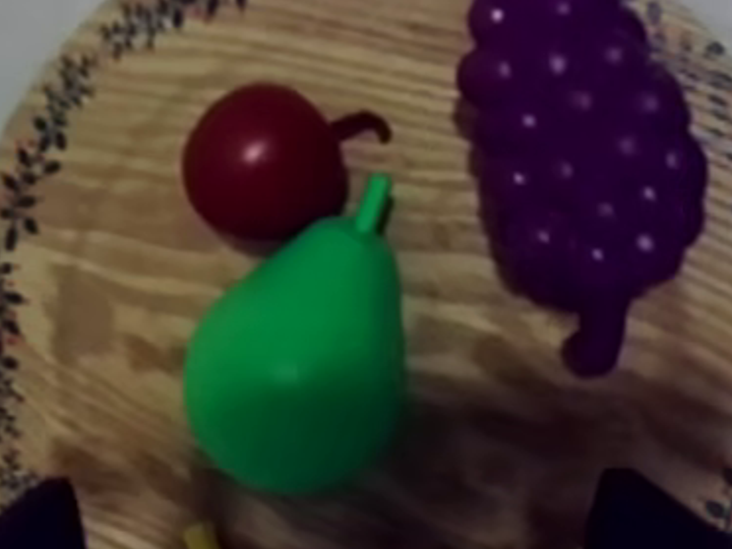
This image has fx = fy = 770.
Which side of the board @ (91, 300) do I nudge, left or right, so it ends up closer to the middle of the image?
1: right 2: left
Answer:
2
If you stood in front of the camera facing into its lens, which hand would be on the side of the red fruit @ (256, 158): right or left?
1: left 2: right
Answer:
2
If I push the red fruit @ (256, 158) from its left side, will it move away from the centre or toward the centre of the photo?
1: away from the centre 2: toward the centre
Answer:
2
